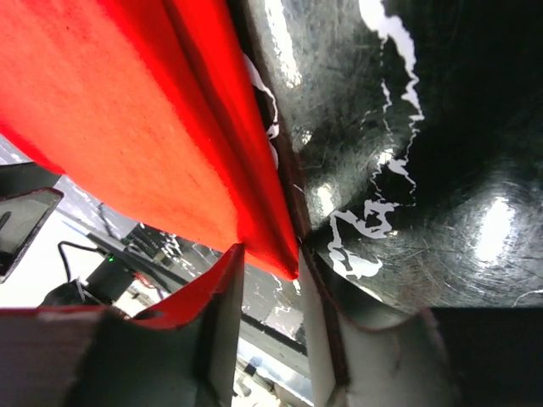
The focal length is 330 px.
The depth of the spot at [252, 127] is 3.8 in.
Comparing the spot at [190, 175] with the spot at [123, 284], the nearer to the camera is the spot at [190, 175].
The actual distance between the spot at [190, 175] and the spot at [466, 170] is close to 3.7 in.
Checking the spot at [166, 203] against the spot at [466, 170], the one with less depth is the spot at [466, 170].
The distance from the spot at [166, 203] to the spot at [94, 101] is 2.3 in.
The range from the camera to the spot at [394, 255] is 4.5 in.
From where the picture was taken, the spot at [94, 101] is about 5.0 in away.
